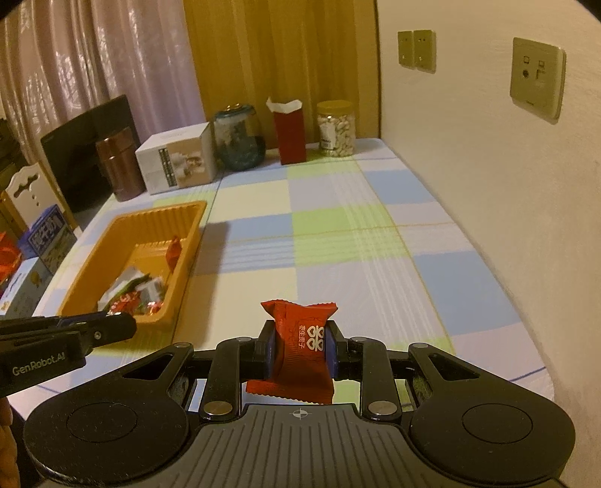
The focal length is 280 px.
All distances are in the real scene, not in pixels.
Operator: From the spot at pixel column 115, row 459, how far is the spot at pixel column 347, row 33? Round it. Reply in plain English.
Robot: The spot at pixel column 115, row 459 and the spot at pixel column 347, row 33 are 86 cm apart.
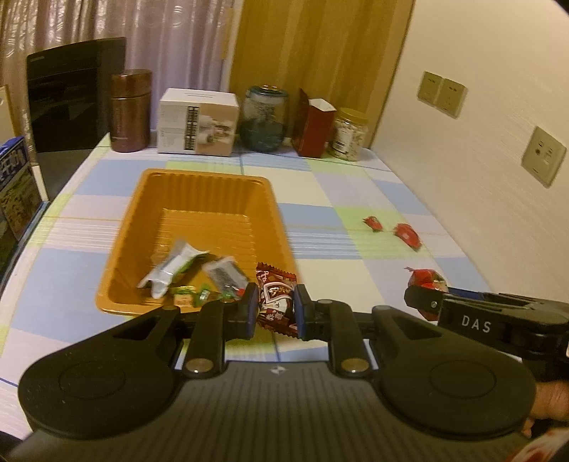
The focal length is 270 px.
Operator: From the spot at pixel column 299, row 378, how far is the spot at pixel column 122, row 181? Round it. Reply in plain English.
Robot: The spot at pixel column 299, row 378 and the spot at pixel column 122, row 181 are 54 cm apart.
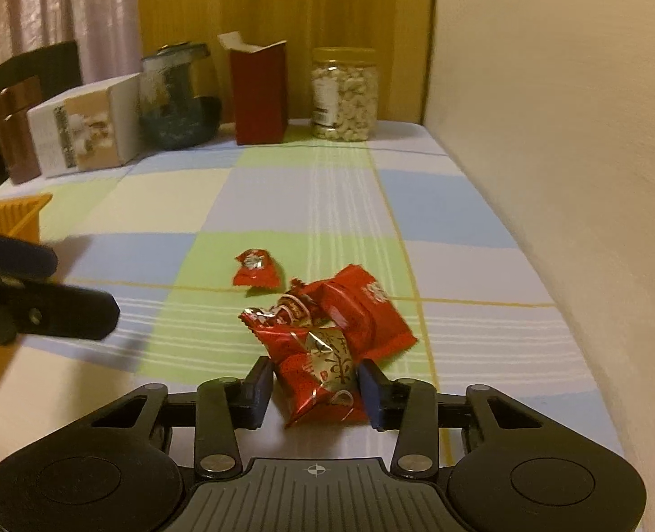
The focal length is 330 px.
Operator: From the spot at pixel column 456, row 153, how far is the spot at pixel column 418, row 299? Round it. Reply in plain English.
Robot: The spot at pixel column 456, row 153 and the spot at pixel column 418, row 299 are 30 cm apart.
